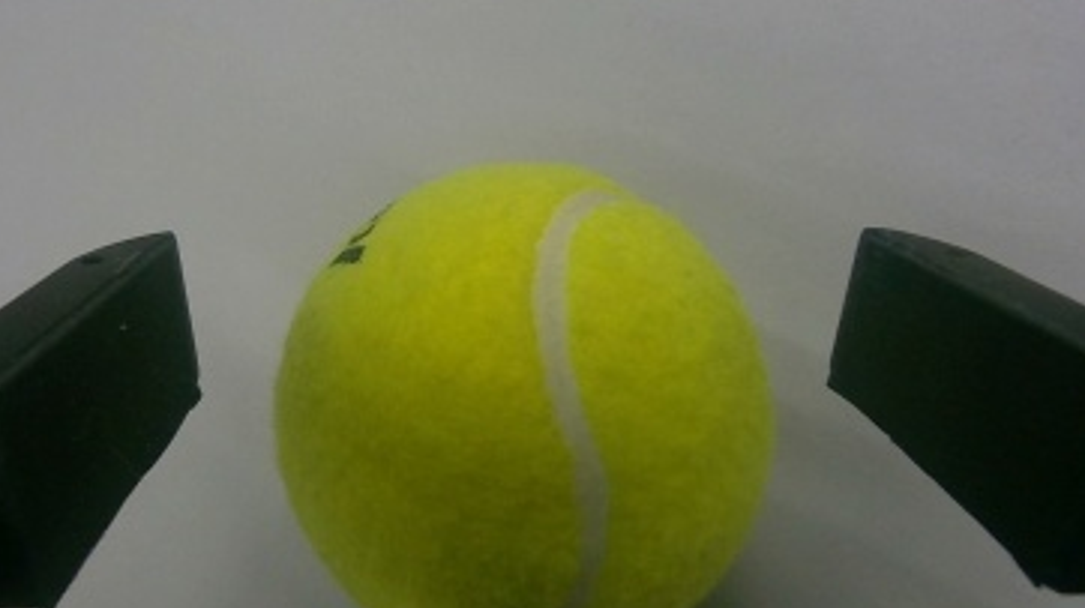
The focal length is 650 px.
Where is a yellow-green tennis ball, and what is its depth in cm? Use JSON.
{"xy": [526, 408], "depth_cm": 6.2}
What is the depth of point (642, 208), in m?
0.08
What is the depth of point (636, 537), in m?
0.06
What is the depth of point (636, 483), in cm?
6.2
